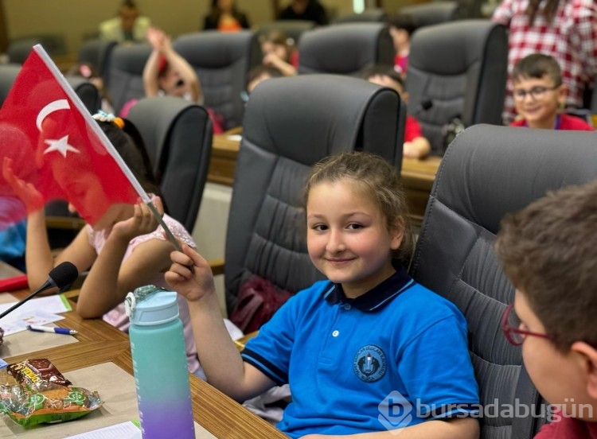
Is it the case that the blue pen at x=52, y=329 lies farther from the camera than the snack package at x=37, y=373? yes
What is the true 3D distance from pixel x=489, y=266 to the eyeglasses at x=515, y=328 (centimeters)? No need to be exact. about 52 centimeters
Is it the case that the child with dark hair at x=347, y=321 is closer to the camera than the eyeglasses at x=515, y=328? no
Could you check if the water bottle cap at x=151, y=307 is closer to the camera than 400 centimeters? yes
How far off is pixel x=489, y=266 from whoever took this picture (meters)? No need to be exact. about 2.15 meters
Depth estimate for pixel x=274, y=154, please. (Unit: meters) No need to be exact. about 2.89 meters
